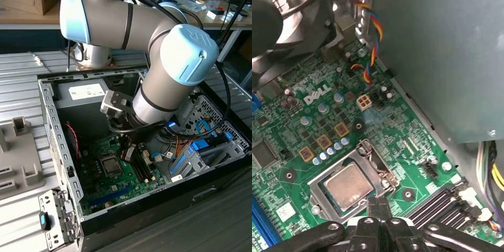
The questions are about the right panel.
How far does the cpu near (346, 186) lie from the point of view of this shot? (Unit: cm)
18.5 cm

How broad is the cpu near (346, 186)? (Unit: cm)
3.3 cm

